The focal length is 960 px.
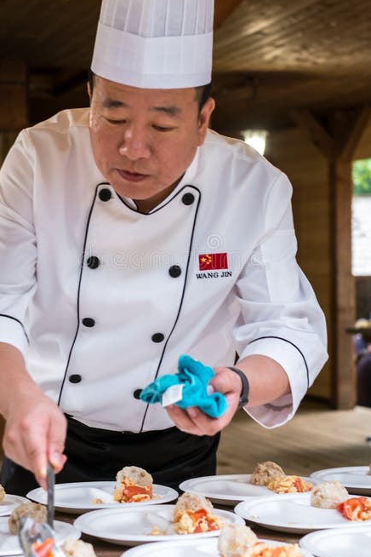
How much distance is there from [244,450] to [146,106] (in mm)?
5357

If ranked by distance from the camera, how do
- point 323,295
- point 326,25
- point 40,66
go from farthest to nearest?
point 323,295 → point 40,66 → point 326,25

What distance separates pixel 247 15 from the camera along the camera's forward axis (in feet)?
18.6

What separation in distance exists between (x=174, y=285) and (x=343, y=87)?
6.47 metres

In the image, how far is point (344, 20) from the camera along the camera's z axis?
583 cm

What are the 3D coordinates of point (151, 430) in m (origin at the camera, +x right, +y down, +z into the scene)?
(-0.07, 0.31, 1.97)

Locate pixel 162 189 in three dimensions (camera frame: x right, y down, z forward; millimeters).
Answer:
(-40, -157, 1700)

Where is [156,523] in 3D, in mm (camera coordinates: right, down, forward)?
(-47, 387, 1537)

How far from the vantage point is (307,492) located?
67.6 inches

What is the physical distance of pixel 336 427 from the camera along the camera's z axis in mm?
7880

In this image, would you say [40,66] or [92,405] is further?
[40,66]

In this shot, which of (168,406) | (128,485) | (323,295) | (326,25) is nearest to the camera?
(168,406)

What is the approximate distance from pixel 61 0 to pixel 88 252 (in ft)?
12.5

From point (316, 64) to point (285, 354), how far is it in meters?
5.66

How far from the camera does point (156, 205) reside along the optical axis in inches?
75.7

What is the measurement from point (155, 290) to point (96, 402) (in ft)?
0.83

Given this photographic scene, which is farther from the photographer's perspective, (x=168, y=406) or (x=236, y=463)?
(x=236, y=463)

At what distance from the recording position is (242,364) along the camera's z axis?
1.68 m

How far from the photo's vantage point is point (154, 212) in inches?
75.2

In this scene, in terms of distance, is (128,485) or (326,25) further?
(326,25)

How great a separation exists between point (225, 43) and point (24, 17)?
4.55 feet

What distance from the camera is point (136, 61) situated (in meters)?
1.59

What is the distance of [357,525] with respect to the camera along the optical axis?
1.49 m
